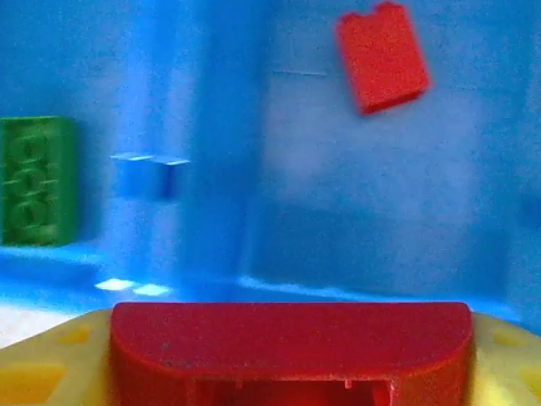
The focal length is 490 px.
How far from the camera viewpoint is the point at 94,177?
10.19 inches

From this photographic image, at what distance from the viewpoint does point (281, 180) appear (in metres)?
0.25

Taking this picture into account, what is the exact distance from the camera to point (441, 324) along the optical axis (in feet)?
0.25

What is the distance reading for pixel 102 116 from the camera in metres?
0.26

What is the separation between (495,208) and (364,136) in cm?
7.1

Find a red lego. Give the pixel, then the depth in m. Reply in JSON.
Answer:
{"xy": [289, 385], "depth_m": 0.075}

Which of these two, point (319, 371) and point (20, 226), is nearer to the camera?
point (319, 371)

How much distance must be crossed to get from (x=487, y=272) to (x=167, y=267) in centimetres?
16.2

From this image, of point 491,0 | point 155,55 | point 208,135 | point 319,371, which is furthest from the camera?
point 155,55

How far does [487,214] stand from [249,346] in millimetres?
193

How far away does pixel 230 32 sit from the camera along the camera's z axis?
0.17m

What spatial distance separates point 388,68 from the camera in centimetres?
20.5

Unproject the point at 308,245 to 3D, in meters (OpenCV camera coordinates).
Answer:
(0.019, 0.021, 0.246)

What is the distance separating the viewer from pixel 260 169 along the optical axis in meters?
0.24

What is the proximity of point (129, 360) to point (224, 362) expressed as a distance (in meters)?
0.01

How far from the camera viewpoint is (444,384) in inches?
2.80

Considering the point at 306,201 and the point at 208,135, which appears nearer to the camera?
the point at 208,135

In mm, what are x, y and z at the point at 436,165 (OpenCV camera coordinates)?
(80, -18, 235)
